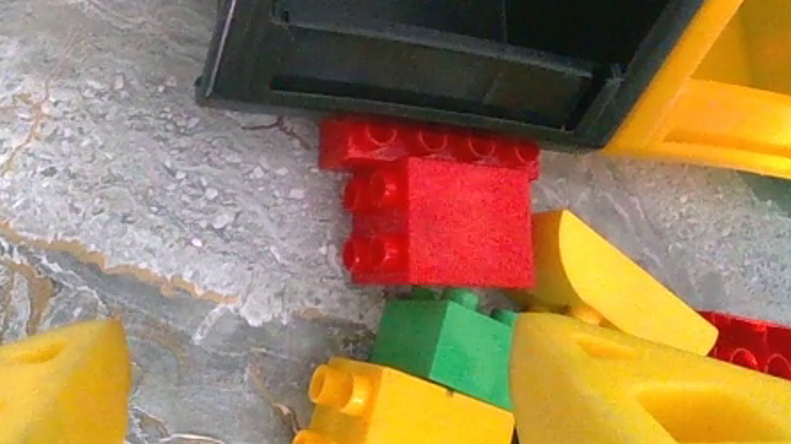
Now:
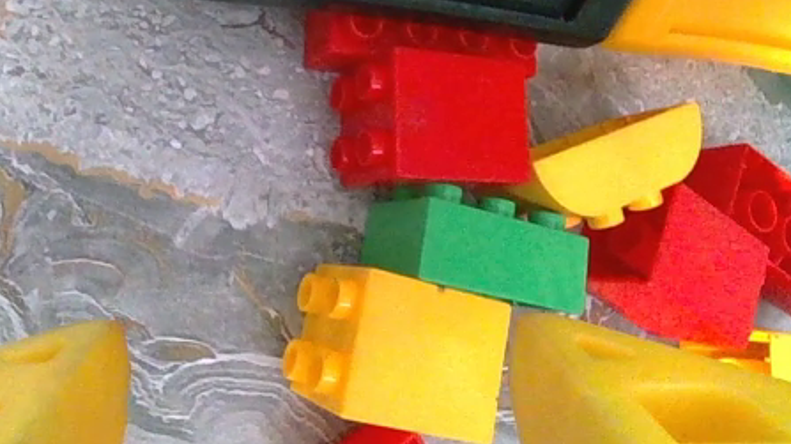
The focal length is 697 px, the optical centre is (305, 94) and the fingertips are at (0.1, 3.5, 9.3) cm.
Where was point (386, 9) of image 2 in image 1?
[400, 119]
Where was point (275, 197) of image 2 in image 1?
[289, 294]
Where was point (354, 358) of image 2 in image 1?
out of view
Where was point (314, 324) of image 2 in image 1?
[323, 416]
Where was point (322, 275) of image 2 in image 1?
[336, 367]
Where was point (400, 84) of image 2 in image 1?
[413, 192]
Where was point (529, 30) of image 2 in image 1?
[533, 138]
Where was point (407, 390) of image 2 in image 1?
out of view
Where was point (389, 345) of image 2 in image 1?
out of view
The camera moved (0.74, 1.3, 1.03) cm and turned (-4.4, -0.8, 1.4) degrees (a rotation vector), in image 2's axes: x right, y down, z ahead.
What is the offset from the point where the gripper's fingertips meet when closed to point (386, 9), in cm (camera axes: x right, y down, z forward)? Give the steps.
In image 1: (400, 119)
Lens distortion: small
Corrected for the turn = (400, 119) rotated by (4.4, 0.8, -1.4) degrees = (410, 63)
Disparity in y = 63 - 9 = 54 px
Pixels from centre = 63 - 94 = -31 px
Depth = (focal length · move down - pixels from centre · move ahead) / disparity = (697 · 1.3 - (-31) · 1.03) / 54 = (906.1 - (-31.93)) / 54 = 938.03 / 54 = 17.4 cm
Right of the camera = (x - centre x) · depth / focal length = (386 - 305) · 17.4 / 697 = 2.0 cm
Down from the camera = (y - centre y) · depth / focal length = (9 - 94) · 17.4 / 697 = -2.1 cm
From the fingertips = (right, down, depth) - fingertips = (2.0, -2.1, 17.4) - (0.1, 3.5, 9.3) = (1.9, -5.6, 8.1) cm
Between the fingers? no
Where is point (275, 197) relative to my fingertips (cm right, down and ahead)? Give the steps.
In image 1: (289, 294)
Lens distortion: small
Corrected for the turn = (289, 294) rotated by (4.4, 0.8, -1.4) degrees = (303, 237)
Disparity in y = 237 - 197 = 40 px
Pixels from centre = 237 - 94 = 143 px
Depth = (focal length · move down - pixels from centre · move ahead) / disparity = (697 · 1.3 - 143 · 1.03) / 40 = (906.1 - 147.29) / 40 = 758.81 / 40 = 19.0 cm
Right of the camera = (x - centre x) · depth / focal length = (275 - 305) · 19.0 / 697 = -0.8 cm
Down from the camera = (y - centre y) · depth / focal length = (197 - 94) · 19.0 / 697 = 2.8 cm
From the fingertips = (right, down, depth) - fingertips = (-0.8, 2.8, 19.0) - (0.1, 3.5, 9.3) = (-0.9, -0.7, 9.7) cm
Between the fingers? no
